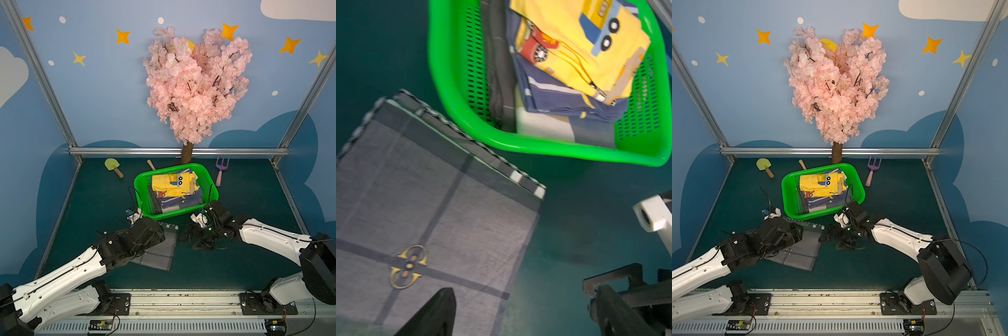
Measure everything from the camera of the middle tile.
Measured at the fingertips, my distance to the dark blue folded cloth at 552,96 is 211 mm.
